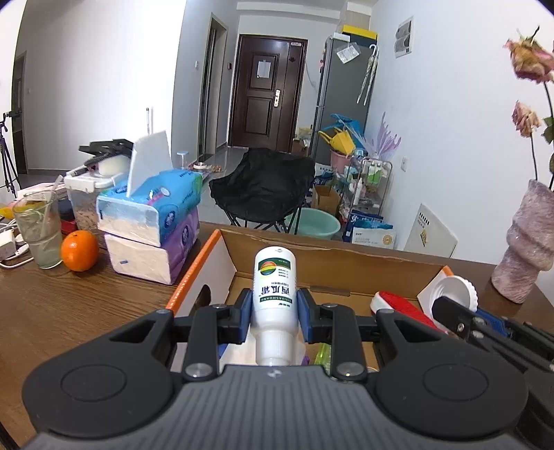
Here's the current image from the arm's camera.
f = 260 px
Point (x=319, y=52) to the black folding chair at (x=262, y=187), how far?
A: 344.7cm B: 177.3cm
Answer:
A
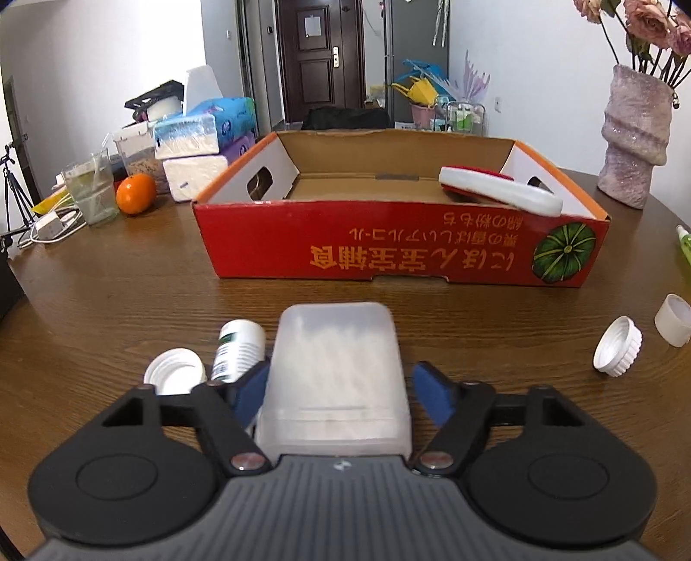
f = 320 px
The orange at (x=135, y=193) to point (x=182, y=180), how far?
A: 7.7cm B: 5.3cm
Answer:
A
